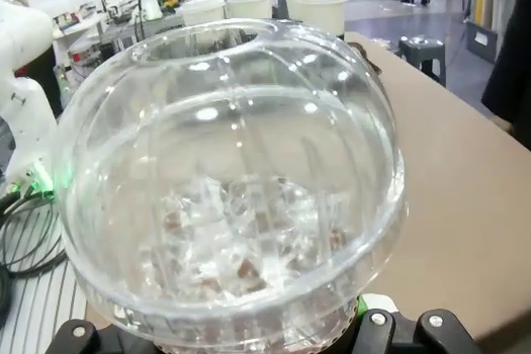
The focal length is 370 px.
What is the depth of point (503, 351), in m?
0.24
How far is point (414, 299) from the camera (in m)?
0.30
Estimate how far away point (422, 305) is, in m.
0.29
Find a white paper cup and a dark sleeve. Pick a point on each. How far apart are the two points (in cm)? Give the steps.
White paper cup: pixel (321, 3), depth ≈ 58.0 cm
Dark sleeve: pixel (505, 87), depth ≈ 60.3 cm
Offset across the image ≈ 37.3 cm
Depth offset = 60.3 - 58.0 = 2.3 cm
Distance = √(offset across the image² + depth offset²) = √(37.3² + 2.3²) = 37.4 cm
